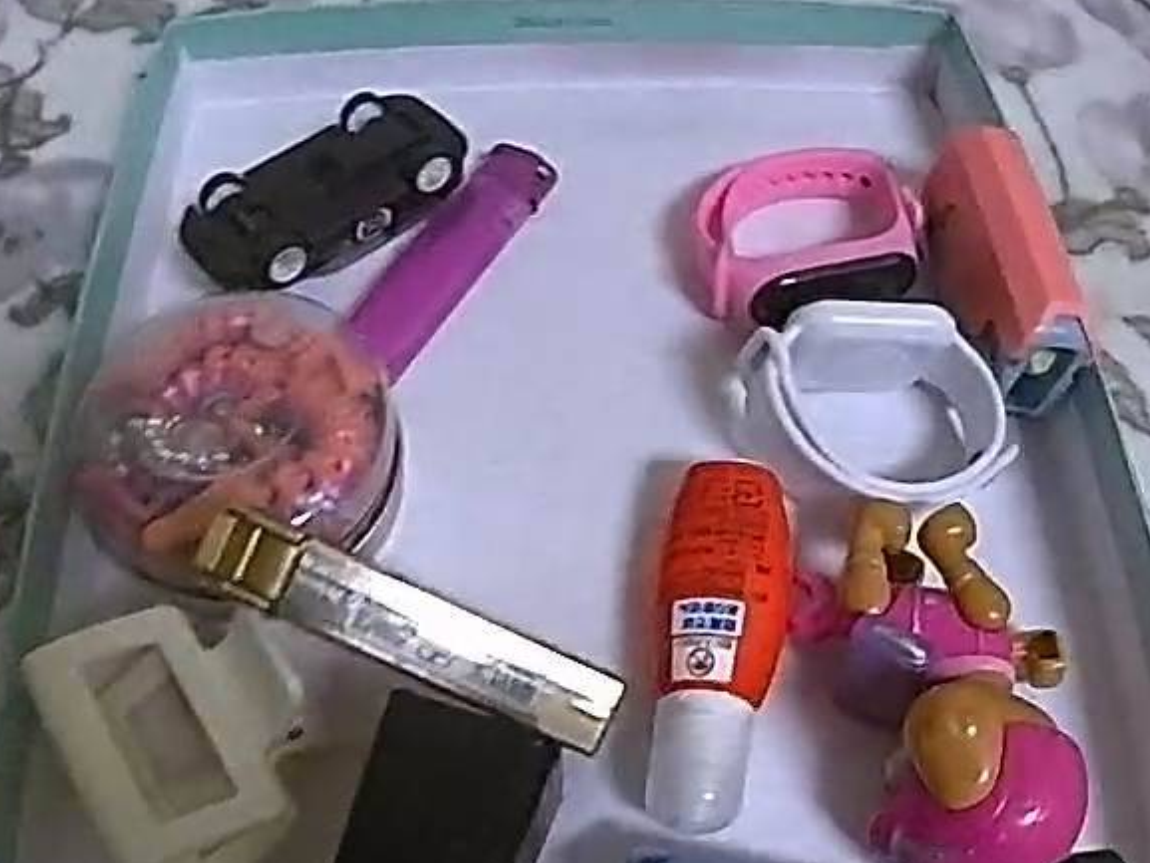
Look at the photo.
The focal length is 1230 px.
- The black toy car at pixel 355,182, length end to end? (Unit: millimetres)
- It's about 73 mm long.
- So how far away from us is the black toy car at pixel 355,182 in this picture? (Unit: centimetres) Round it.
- Maybe 30 cm.
